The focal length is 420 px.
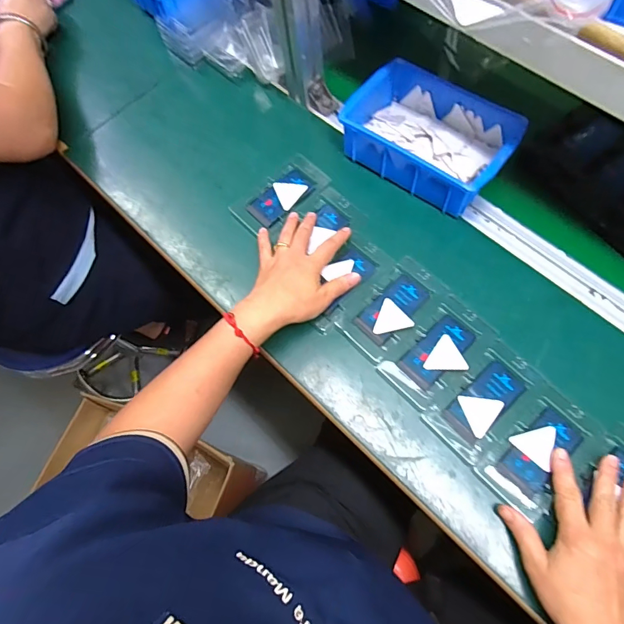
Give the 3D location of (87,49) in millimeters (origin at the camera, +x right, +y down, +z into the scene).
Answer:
(-377, -440, 752)

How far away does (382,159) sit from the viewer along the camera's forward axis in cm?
54.5

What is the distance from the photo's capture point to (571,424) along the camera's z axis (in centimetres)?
42.2

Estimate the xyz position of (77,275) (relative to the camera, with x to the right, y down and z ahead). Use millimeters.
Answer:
(-386, -58, 714)

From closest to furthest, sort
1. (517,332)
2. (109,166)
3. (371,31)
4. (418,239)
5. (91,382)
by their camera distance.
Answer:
1. (517,332)
2. (418,239)
3. (109,166)
4. (371,31)
5. (91,382)

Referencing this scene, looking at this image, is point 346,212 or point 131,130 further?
point 131,130

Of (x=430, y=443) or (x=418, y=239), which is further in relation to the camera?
(x=418, y=239)

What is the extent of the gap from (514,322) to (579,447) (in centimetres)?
14.5

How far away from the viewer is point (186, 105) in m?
0.65

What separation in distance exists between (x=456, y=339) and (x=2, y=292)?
65.6 cm

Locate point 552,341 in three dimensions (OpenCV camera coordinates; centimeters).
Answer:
(27.0, 3.5, 46.0)

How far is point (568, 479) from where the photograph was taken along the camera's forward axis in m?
0.39

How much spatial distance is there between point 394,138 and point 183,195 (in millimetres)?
292

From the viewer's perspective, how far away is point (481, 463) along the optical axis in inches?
16.54

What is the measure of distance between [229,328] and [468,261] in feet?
0.97

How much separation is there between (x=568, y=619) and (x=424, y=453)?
17.7 cm

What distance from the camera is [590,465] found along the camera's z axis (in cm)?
40.5

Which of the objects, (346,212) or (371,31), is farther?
(371,31)

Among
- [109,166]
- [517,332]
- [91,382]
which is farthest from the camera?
[91,382]

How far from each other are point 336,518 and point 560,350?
1.144 feet

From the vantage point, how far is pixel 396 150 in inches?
20.72

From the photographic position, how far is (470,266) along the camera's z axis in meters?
0.51

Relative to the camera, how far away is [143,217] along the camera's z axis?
23.19 inches
